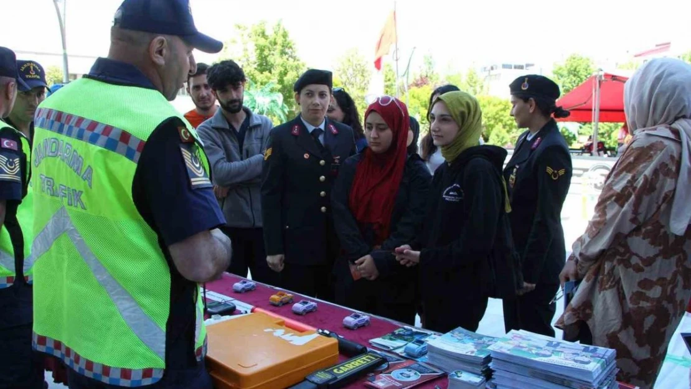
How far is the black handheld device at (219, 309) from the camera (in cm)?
190.0
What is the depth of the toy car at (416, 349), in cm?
154.8
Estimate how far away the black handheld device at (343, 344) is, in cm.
154.1
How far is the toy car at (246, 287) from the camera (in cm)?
221.7
